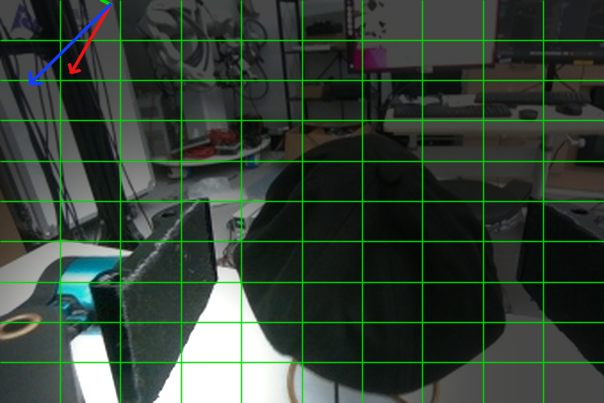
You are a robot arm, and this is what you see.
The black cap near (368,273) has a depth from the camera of 0.259 m.
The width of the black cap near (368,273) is 0.174 m.
